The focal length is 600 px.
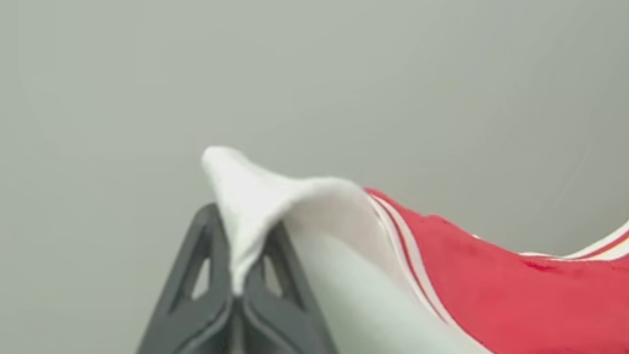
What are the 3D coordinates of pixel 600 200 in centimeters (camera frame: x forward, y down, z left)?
(78.2, 2.9, -33.9)

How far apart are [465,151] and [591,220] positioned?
0.686 ft

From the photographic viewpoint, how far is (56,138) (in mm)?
503

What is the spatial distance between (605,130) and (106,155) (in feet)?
1.91

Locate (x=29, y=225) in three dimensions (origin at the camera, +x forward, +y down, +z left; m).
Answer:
(0.505, 0.044, 0.257)

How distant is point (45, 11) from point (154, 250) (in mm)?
240

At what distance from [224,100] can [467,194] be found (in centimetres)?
30.1

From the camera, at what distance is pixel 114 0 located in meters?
0.50

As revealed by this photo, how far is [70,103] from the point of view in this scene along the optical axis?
502mm

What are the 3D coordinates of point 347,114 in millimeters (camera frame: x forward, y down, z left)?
(619, -64, -31)

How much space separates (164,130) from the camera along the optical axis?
0.54 m

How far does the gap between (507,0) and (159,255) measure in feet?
1.49

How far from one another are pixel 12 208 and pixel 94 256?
0.09m

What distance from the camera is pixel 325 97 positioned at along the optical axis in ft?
1.99

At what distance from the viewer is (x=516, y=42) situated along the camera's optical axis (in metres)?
0.69

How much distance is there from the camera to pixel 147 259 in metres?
0.56

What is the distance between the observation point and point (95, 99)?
51.2cm

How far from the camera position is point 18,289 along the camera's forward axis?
51.0 cm
